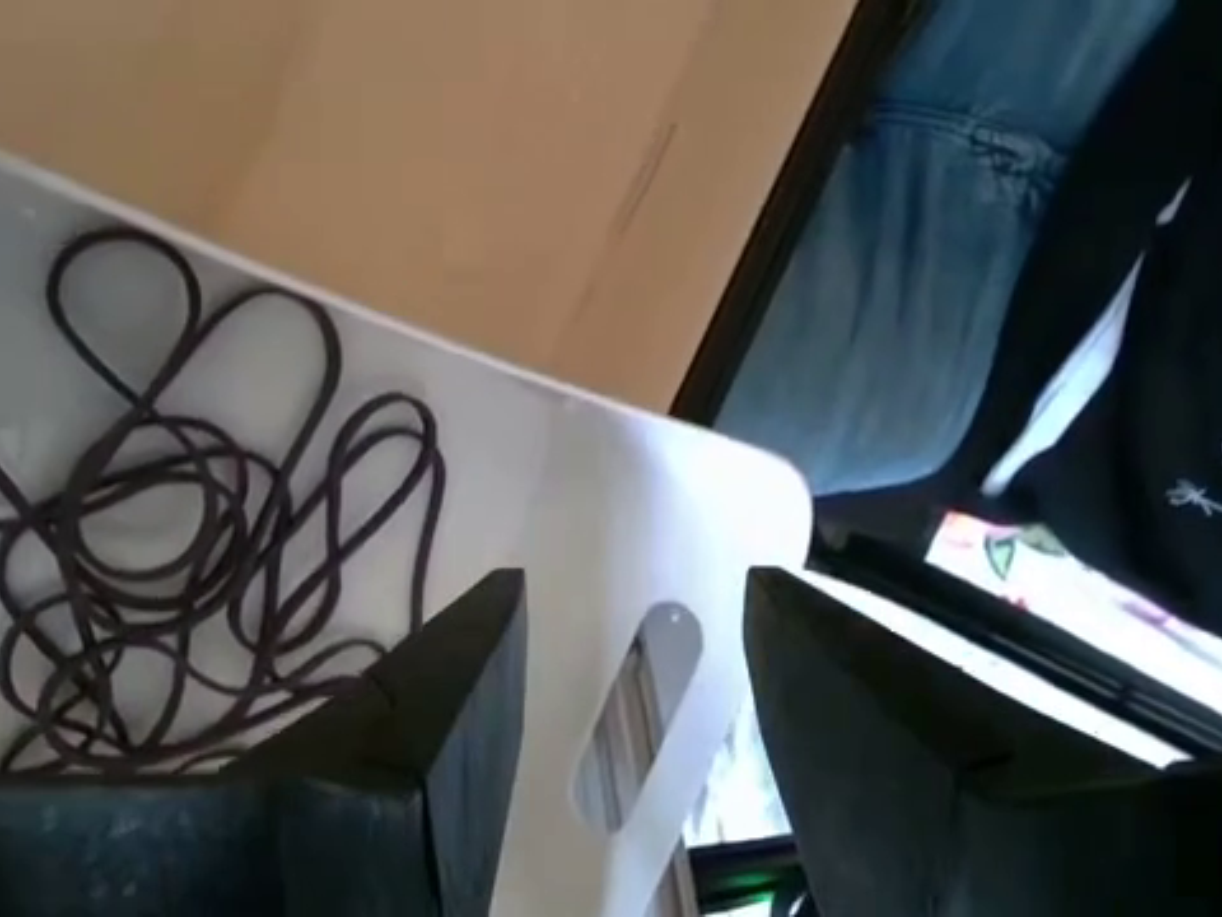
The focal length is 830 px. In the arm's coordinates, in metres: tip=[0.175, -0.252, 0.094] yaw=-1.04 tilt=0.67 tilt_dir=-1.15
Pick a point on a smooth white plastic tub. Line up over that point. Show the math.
Smooth white plastic tub: pixel (591, 485)
Spot straight below the gripper: (329, 405)
Offset right in the picture ≈ 0.062 m
Offset up in the picture ≈ -0.032 m
Picture right, in the arm's axes = (cos(yaw), sin(yaw)) = (cos(-1.04), sin(-1.04)) = (0.506, -0.862)
Picture up, in the arm's axes = (-sin(yaw), cos(yaw)) = (0.862, 0.506)
Move = offset right × picture right + offset up × picture up = 0.062 × (0.506, -0.862) + (-0.032) × (0.862, 0.506) = (0.004, -0.070) m
Target = tip + move = (0.175, -0.252) + (0.004, -0.070) = (0.179, -0.322) m
Distance to move = √(0.004² + (-0.070)²) = 0.070 m
Lined up before the move (within 0.02 m)? 0.070 ≥ 0.02, so no
